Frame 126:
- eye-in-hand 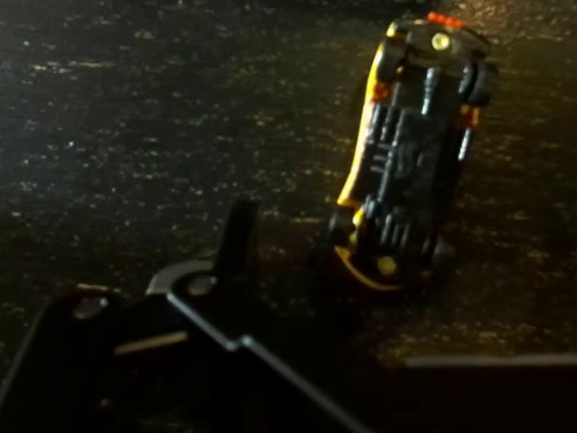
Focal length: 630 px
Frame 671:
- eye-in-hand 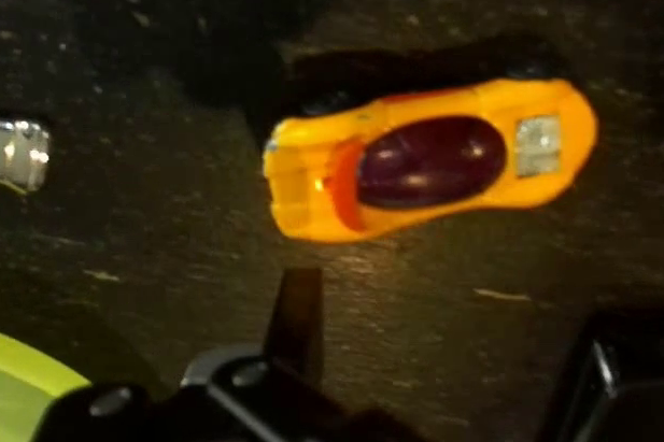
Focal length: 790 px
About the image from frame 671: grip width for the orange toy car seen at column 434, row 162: 27 millimetres
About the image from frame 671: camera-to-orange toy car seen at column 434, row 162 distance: 168 millimetres
